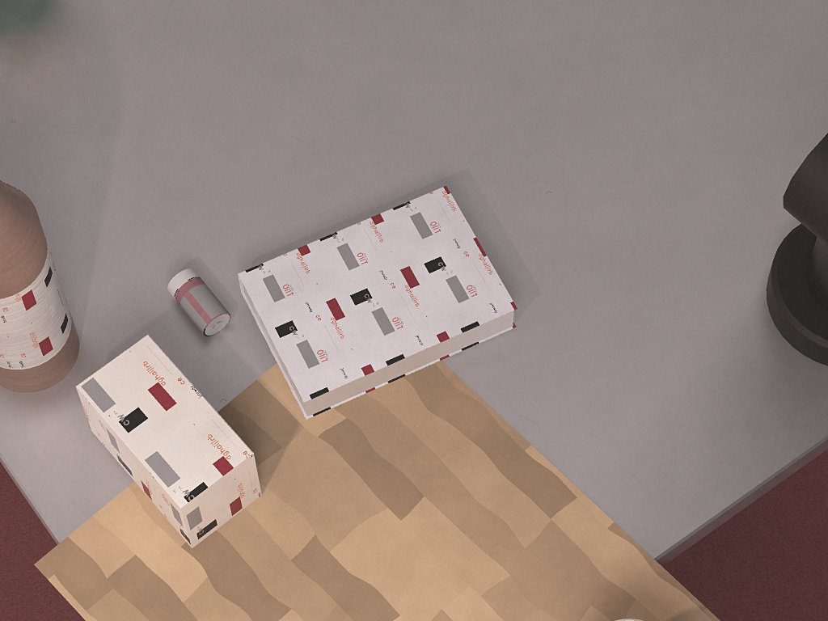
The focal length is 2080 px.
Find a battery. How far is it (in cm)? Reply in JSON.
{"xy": [199, 302], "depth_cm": 160.5}
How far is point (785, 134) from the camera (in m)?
1.70
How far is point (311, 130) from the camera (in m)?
1.71
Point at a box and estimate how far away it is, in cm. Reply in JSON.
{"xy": [170, 440], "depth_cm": 149.1}
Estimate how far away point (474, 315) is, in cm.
158.9
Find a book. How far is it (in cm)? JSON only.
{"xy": [377, 302], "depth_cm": 159.6}
